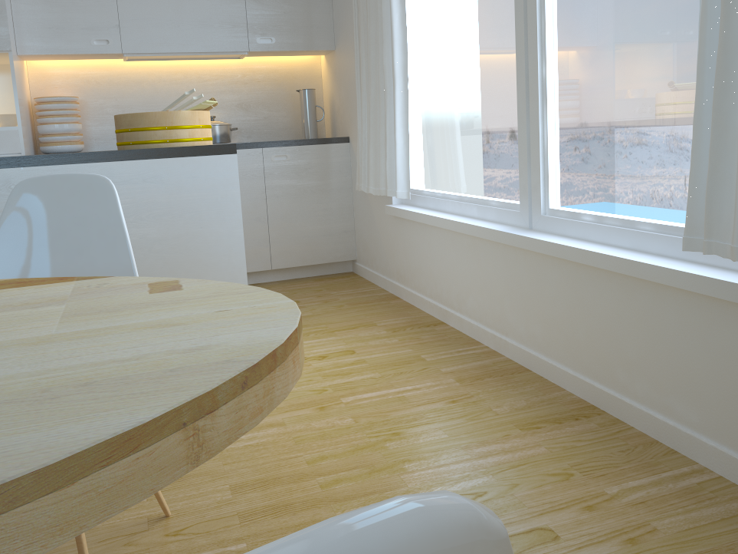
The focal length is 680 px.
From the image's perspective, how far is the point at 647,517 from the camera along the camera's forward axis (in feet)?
5.53

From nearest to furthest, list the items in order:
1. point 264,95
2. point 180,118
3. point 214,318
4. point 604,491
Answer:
point 214,318 < point 604,491 < point 180,118 < point 264,95

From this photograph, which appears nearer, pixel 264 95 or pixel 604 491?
pixel 604 491

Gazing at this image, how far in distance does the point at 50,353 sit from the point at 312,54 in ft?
14.3

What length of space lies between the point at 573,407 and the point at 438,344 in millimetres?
858

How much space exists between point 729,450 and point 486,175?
1.58m

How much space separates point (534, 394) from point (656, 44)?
4.07 ft

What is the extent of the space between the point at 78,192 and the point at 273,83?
3.42 meters

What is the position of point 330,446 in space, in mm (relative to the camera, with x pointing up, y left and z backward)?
(-527, 120, -2154)

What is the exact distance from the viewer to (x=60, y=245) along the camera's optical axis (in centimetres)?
171

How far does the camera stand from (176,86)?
4690mm

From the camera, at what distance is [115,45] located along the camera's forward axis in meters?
4.16

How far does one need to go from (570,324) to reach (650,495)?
29.6 inches

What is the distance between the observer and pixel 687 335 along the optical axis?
6.26ft

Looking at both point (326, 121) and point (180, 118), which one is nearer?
point (180, 118)

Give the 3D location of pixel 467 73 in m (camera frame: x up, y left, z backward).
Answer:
(0.94, -0.46, -3.08)

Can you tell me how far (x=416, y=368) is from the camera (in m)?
2.80

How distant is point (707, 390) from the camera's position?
1.87 metres

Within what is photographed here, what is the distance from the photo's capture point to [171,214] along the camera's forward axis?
2.54 meters

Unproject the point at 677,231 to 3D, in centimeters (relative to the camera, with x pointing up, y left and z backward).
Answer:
(13, -90, -199)

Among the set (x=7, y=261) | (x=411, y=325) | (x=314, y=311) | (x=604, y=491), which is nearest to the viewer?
(x=7, y=261)

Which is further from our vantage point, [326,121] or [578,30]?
[326,121]

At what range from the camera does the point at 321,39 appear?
180 inches
